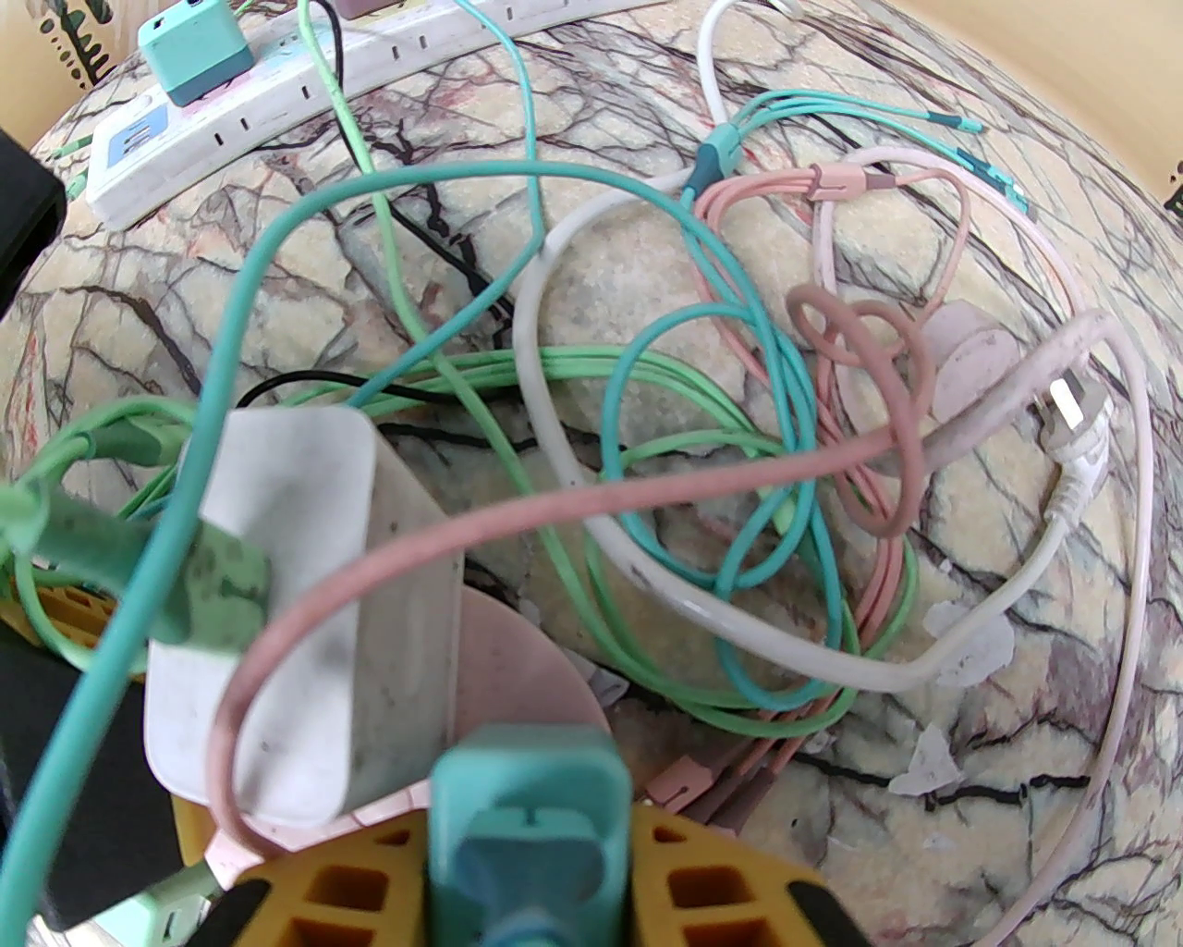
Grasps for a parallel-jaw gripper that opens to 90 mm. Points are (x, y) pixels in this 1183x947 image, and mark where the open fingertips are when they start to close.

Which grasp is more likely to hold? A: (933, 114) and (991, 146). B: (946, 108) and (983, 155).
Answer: B

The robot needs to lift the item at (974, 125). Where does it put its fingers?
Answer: [[947, 111], [977, 151]]

